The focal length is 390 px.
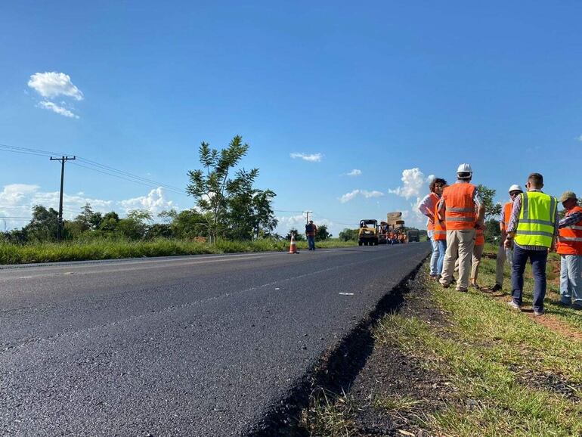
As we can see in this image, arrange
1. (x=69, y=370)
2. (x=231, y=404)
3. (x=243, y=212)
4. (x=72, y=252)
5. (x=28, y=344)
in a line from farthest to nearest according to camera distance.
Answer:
(x=243, y=212)
(x=72, y=252)
(x=28, y=344)
(x=69, y=370)
(x=231, y=404)

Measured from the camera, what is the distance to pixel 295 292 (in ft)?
18.3

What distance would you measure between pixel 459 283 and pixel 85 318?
551 cm

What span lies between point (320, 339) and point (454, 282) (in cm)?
561

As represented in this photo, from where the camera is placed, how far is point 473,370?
2727 millimetres

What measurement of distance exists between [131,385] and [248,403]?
0.68 metres

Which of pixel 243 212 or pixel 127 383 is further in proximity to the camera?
pixel 243 212

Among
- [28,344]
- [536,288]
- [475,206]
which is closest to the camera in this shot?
[28,344]

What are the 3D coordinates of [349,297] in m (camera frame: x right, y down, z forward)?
(0.82, 1.11, 5.45)

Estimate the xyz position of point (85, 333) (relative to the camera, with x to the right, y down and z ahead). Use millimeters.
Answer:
(-1685, 941, 3189)

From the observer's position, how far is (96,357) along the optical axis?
8.58 feet

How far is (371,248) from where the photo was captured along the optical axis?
28.1 m

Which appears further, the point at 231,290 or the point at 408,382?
the point at 231,290

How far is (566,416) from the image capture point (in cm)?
209

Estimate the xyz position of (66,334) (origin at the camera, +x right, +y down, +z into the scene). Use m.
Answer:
(-1.82, 0.94, 3.13)

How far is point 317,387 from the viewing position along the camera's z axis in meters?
2.34

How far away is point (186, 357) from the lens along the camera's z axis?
2674 mm

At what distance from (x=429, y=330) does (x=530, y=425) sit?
1944mm

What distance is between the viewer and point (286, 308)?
4.50 meters

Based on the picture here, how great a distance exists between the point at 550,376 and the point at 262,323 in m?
2.33

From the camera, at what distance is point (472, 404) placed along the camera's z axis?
223 cm

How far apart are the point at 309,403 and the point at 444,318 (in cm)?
303

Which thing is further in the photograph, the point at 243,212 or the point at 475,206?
the point at 243,212
